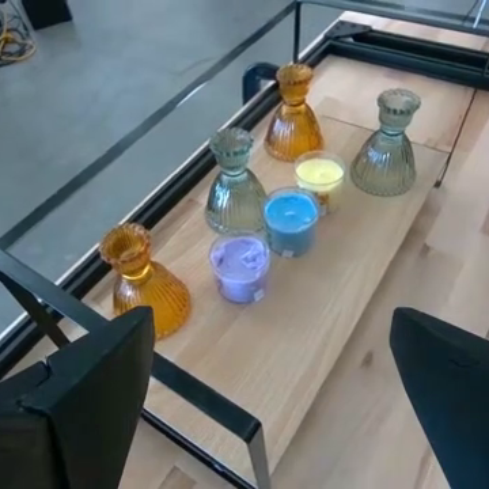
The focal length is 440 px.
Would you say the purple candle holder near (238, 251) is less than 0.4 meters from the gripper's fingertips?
yep
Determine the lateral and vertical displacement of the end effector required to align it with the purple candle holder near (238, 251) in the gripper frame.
0.008 meters to the left, 0.077 meters down
